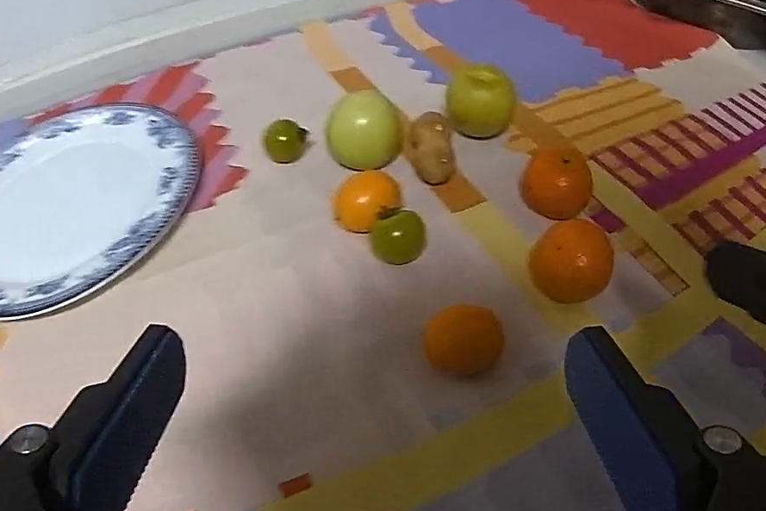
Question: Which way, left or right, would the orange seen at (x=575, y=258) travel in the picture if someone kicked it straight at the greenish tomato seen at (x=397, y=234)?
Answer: Left

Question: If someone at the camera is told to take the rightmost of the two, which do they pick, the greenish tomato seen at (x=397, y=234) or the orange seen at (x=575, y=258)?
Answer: The orange

